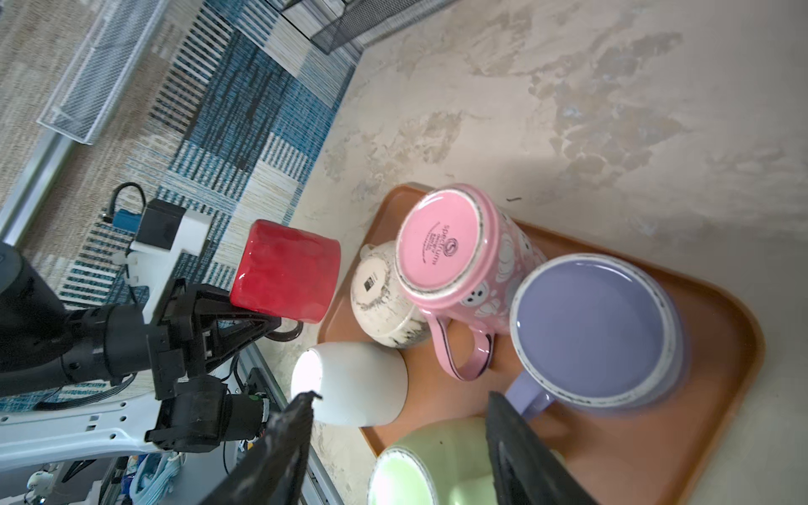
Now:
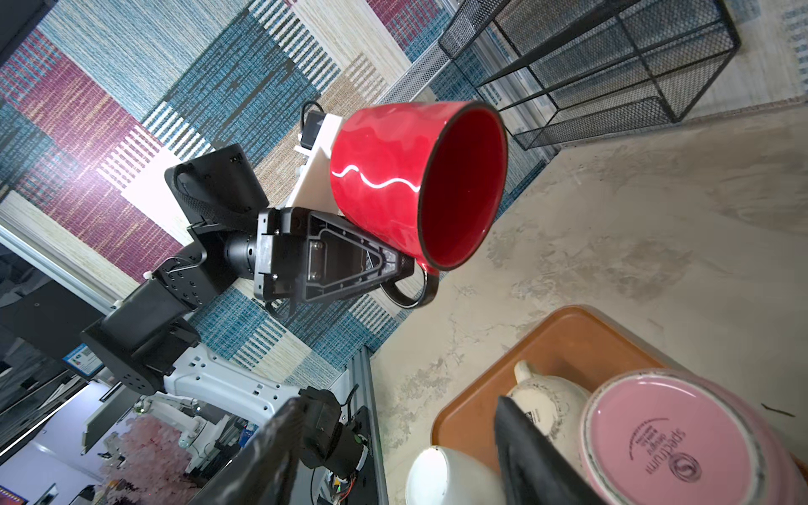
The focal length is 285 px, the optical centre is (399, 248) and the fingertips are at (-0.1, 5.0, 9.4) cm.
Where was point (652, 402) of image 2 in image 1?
[431, 216]
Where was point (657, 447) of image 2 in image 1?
[437, 245]
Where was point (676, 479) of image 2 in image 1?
[446, 258]
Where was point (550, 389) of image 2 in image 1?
[380, 251]
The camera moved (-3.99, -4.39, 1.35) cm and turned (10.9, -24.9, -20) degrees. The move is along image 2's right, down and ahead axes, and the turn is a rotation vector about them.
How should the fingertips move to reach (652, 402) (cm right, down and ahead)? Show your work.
In image 1: (431, 216)
Lens distortion: small, but non-square pixels can throw off triangulation
Depth by eye ≈ 16.4 cm
Right of the camera ≈ 14.6 cm
Down from the camera ≈ 8.3 cm
Offset = (right, down, depth) - fingertips = (14.6, 8.3, 16.4) - (-0.1, 5.0, 9.4) = (14.7, 3.3, 7.0) cm
If I closed now, would that point be between the fingertips? no
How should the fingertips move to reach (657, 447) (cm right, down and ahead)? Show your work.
In image 1: (437, 245)
Lens distortion: small, but non-square pixels can throw off triangulation
Depth by eye ≈ 15.1 cm
Right of the camera ≈ 13.8 cm
Down from the camera ≈ 9.9 cm
Offset = (right, down, depth) - fingertips = (13.8, 9.9, 15.1) - (-0.1, 5.0, 9.4) = (13.9, 4.9, 5.7) cm
If I closed now, would that point be between the fingertips? no
